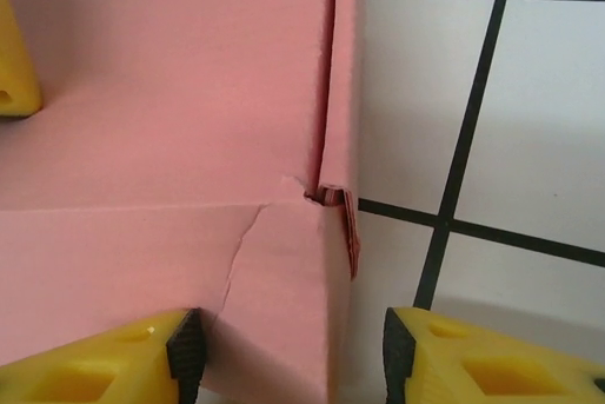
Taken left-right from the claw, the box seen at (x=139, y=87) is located 0.036 meters left.
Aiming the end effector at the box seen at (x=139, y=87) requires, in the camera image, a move up.
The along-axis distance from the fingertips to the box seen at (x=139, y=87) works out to 0.039 meters.
